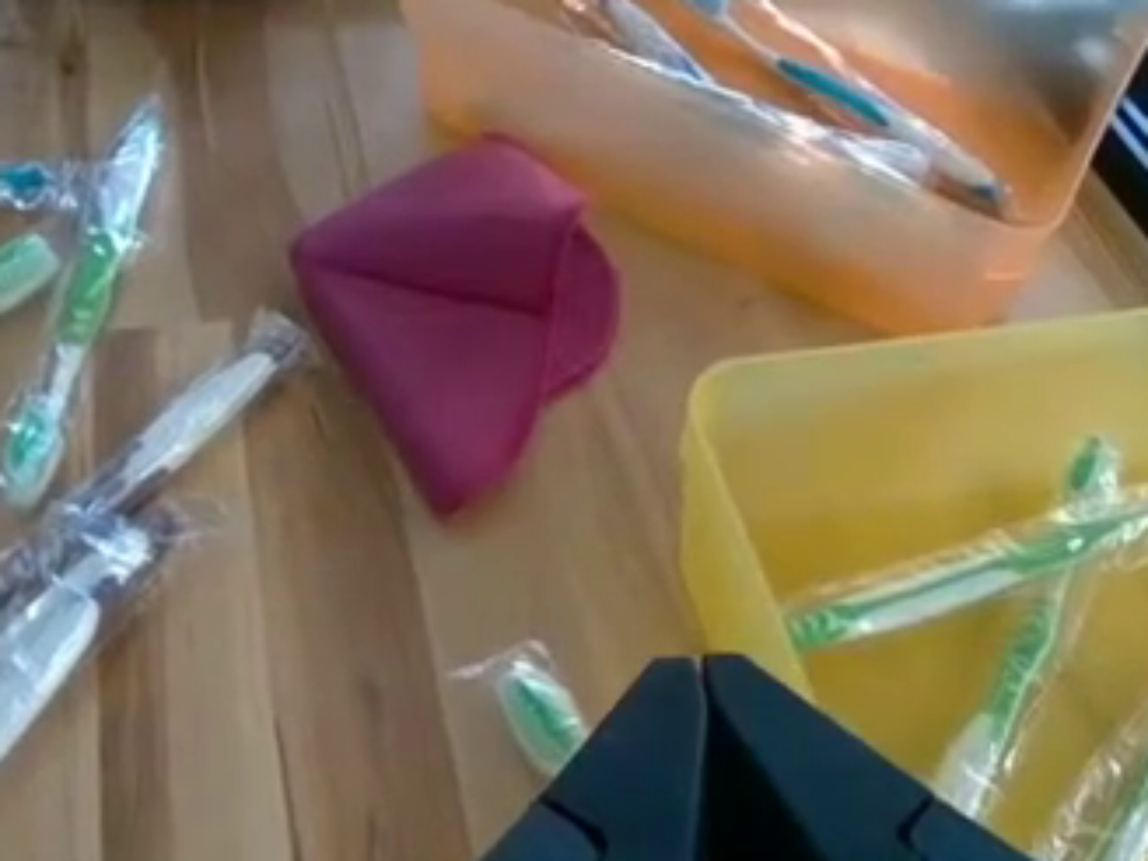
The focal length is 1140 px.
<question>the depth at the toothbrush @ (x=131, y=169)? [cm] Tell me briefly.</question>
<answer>41 centimetres or so.</answer>
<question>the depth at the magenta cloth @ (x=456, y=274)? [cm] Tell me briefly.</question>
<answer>38 centimetres or so.</answer>
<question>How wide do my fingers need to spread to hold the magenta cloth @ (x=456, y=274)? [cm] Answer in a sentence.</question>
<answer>I'd put it at 10 centimetres.</answer>
